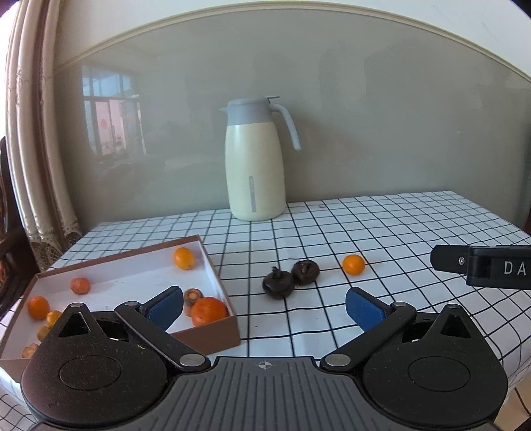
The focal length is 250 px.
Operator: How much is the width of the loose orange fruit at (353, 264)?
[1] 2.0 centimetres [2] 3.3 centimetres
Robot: [2] 3.3 centimetres
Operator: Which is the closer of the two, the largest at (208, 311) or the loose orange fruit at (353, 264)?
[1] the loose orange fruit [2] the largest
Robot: [2] the largest
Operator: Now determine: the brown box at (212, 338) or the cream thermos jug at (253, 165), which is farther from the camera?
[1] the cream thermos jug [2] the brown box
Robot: [1] the cream thermos jug
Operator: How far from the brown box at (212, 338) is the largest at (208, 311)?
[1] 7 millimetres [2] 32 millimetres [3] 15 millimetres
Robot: [2] 32 millimetres
